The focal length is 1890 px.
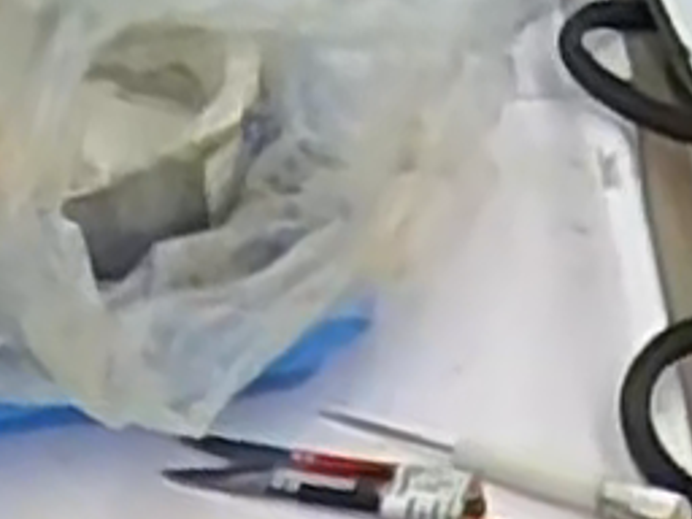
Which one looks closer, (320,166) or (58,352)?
(58,352)

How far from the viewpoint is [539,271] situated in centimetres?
68.7

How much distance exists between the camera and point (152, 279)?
61.4 centimetres

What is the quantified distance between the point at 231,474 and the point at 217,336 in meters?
0.048

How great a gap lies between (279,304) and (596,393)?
0.366 ft

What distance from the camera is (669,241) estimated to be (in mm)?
712

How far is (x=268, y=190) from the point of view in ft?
2.189

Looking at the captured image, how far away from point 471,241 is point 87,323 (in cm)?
22.1

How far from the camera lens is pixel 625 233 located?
703 mm

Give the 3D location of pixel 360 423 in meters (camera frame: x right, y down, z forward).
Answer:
(0.005, 0.054, 0.628)

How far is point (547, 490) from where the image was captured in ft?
1.932

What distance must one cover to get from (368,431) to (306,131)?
144mm

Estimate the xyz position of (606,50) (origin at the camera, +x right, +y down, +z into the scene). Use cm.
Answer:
(11.4, -9.2, 82.1)

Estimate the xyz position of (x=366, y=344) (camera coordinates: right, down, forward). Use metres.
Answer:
(0.007, 0.029, 0.651)

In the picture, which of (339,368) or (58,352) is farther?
(339,368)

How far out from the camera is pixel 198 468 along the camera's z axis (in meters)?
0.615

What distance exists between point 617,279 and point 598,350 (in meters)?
0.041

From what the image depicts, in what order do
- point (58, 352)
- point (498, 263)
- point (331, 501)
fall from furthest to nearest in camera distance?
point (498, 263), point (331, 501), point (58, 352)

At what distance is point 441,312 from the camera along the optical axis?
66.5 centimetres

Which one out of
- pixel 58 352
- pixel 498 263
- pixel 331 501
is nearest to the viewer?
pixel 58 352

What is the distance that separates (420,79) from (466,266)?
0.302 ft

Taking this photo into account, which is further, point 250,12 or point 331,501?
point 331,501

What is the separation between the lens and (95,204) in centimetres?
62.7
